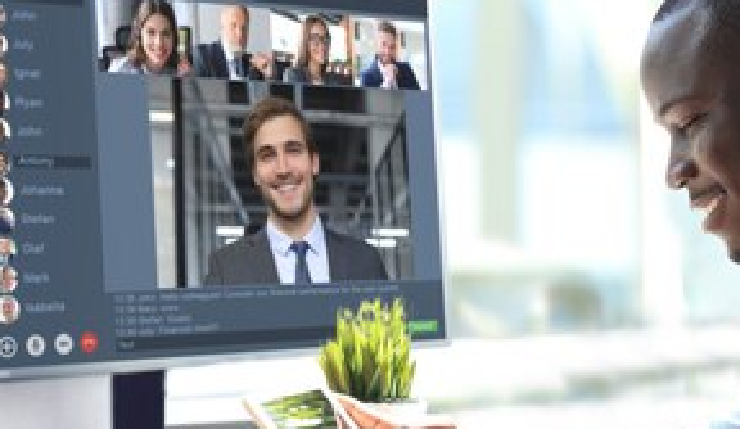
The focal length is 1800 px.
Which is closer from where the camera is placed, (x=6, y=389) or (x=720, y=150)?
(x=720, y=150)

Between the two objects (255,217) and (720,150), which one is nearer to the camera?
(720,150)

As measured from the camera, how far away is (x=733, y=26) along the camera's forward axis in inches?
56.5

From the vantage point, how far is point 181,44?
1.69 meters

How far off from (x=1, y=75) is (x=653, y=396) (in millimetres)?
1493

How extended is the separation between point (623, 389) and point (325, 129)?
44.2 inches

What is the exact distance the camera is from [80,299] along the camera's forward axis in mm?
1612

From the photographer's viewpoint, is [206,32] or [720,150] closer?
[720,150]

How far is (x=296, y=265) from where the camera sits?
178 cm

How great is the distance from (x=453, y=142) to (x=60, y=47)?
1054mm

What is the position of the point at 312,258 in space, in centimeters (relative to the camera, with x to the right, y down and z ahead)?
(-6, 4, 179)

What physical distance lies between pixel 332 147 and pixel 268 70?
0.11 m

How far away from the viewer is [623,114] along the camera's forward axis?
2.80 meters

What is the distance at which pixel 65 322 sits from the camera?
1.60m

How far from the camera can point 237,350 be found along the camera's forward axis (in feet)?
5.68

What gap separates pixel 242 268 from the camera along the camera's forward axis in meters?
1.74

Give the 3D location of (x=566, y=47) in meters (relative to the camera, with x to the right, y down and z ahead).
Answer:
(0.30, -0.26, 2.80)

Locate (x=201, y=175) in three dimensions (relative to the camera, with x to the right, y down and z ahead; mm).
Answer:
(-159, -36, 1699)

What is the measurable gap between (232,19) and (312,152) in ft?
0.50

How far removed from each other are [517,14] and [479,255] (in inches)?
15.1

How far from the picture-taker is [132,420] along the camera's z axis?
181 centimetres
